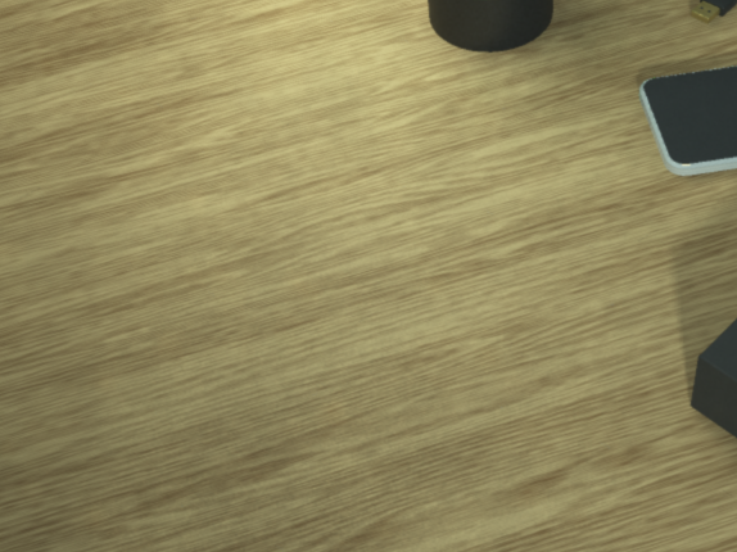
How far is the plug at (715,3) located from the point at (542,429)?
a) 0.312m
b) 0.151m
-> a) 0.312m
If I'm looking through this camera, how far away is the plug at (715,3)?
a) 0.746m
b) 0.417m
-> a) 0.746m
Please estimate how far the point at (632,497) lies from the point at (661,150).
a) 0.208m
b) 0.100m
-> a) 0.208m
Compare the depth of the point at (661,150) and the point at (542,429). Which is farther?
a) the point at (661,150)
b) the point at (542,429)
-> a) the point at (661,150)
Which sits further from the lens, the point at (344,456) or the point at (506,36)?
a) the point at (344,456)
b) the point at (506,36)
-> b) the point at (506,36)
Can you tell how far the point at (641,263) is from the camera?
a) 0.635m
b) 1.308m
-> a) 0.635m
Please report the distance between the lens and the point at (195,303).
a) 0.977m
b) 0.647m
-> b) 0.647m
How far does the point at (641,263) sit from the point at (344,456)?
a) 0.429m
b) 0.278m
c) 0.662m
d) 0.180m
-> d) 0.180m
